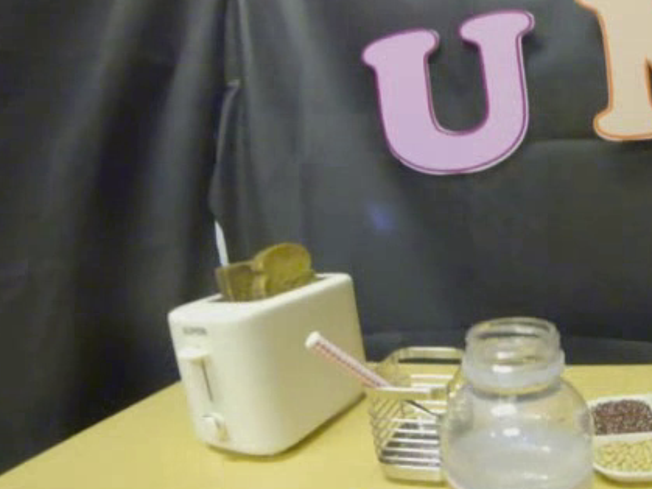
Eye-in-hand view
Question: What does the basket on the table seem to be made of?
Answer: It seems to be made of shiny metal wire.

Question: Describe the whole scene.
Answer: A white toaster with brown slices sticking out of the top stands on a yellow table, next to a wire basket, a clear jar and a divided dish of small grains or seeds. A red and white striped straw-like stick leans out near the basket. Behind the table hangs a dark cloth with a large purple letter U and part of an orange letter on it.

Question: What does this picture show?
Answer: It shows a toaster, a wire basket, a clear jar and a dish of grains or seeds on a yellow table in front of a dark cloth with big colourful letters.

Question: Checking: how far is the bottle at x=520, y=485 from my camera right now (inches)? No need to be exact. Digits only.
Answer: 6

